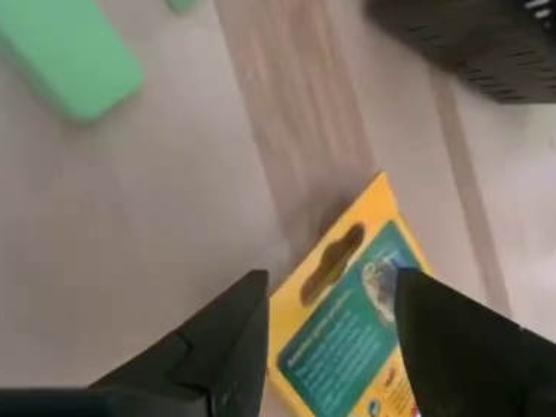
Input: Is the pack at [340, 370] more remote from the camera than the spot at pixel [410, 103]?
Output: No.
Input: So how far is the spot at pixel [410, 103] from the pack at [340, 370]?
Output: Approximately 0.104 metres.
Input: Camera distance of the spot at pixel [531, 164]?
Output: Approximately 0.234 metres.
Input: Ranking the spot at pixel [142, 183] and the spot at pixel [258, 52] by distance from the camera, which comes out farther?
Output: The spot at pixel [258, 52].
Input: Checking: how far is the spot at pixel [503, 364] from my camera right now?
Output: Approximately 0.063 metres.
